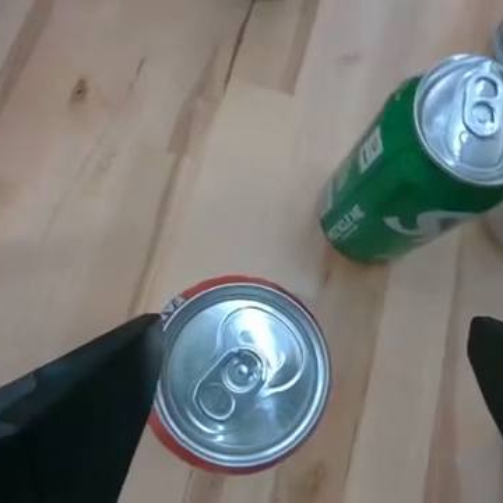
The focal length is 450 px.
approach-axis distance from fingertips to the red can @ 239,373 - 2 cm.
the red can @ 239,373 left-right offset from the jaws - Left by 2 cm.
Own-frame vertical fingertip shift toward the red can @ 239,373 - Down.
